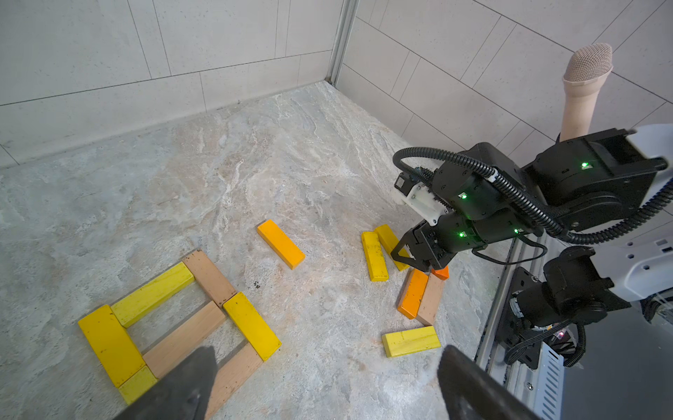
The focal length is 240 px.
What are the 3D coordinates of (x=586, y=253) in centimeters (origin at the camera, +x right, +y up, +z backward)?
(39.7, -4.8, -35.9)

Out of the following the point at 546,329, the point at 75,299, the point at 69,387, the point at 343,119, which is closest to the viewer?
the point at 69,387

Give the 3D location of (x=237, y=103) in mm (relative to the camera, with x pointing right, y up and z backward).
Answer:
(-233, 284, -612)

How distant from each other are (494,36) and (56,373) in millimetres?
914

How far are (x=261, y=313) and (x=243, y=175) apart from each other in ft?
0.832

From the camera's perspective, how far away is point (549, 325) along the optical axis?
420mm

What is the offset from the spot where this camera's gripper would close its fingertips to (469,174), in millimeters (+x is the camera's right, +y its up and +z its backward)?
(152, 95, -156)

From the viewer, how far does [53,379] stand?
24.6 cm

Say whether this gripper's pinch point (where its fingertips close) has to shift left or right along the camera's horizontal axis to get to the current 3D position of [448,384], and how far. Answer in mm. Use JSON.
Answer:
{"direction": "right", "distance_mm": 44}

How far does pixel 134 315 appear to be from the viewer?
0.939 ft

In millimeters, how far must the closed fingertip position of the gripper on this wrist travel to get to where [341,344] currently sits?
270

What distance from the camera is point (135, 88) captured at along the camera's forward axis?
0.433 meters

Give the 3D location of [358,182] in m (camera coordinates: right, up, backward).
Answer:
(0.073, 0.079, -0.541)

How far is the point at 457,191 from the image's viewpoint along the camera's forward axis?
0.274 metres

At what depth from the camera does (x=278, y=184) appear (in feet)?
1.558

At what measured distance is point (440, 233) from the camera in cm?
34.3

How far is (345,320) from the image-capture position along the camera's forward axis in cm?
35.8

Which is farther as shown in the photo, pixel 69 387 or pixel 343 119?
pixel 343 119

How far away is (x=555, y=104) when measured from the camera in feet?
1.739

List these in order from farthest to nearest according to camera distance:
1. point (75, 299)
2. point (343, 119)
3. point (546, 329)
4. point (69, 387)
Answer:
point (343, 119)
point (546, 329)
point (75, 299)
point (69, 387)

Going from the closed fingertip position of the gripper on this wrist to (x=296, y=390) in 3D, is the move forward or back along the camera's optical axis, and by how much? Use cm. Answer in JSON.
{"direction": "forward", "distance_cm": 19.8}

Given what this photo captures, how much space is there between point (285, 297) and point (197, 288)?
0.123 m

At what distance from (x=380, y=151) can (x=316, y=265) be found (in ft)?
1.242

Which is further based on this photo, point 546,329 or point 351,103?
point 351,103

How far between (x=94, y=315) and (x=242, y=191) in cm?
25.4
